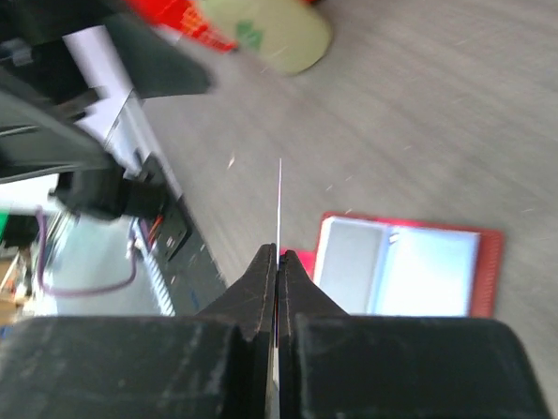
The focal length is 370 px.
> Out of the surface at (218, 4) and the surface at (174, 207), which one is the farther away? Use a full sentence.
Out of the surface at (218, 4) and the surface at (174, 207), the one further from the camera is the surface at (174, 207).
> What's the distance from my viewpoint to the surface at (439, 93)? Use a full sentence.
The distance between the camera and the surface at (439, 93) comes out to 305 mm.
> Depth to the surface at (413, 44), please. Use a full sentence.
In camera coordinates, the surface at (413, 44) has a depth of 331 mm.
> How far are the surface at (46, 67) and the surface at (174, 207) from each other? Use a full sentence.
As the crow flies, the surface at (46, 67) to the surface at (174, 207) is 322 mm.
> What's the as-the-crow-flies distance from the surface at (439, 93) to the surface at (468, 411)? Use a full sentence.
From the surface at (439, 93) to the surface at (468, 411) it is 321 mm.
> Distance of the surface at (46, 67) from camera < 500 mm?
Yes.
